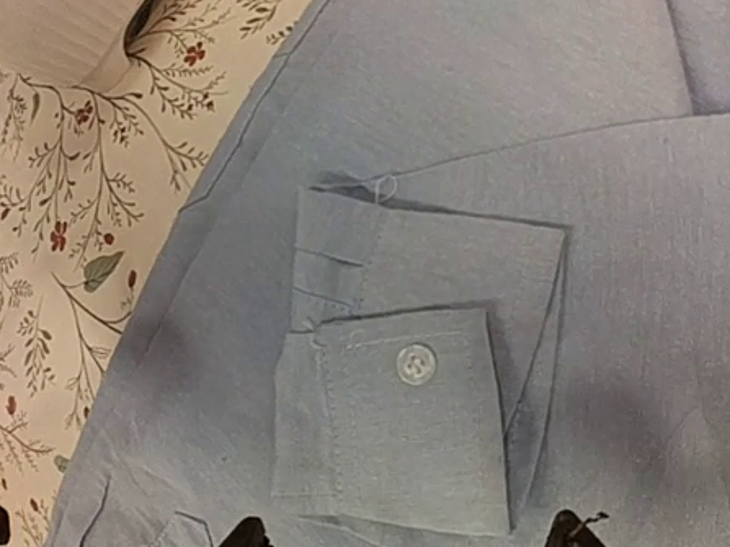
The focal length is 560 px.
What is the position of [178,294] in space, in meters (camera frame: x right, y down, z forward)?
(-0.077, 0.009, 0.223)

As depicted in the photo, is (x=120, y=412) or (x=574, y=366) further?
(x=120, y=412)

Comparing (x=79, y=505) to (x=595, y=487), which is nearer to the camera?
(x=595, y=487)

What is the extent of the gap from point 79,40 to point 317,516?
250 millimetres

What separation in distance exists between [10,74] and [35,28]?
18.8cm

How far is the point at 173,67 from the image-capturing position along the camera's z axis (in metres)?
0.266

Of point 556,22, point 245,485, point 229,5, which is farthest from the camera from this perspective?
point 229,5

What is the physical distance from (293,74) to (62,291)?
0.171 metres

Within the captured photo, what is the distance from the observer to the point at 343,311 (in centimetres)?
18.1

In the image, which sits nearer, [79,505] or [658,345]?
[658,345]

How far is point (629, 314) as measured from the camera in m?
0.147

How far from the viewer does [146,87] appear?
274 millimetres

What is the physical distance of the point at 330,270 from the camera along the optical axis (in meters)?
0.187

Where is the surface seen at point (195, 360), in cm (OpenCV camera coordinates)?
(-6.9, 3.5, 21.7)

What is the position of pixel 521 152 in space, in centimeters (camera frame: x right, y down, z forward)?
(4.9, -3.8, 16.7)

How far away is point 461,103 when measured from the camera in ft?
0.584

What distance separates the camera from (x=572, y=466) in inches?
5.85

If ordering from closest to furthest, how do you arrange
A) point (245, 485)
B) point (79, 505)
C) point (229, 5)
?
point (245, 485), point (79, 505), point (229, 5)

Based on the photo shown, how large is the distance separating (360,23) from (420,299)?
0.368 feet

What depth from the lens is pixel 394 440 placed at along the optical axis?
167 mm

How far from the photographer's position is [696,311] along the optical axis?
13.6 centimetres

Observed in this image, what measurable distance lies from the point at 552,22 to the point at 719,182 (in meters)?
0.078

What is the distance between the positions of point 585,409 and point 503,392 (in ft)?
0.082
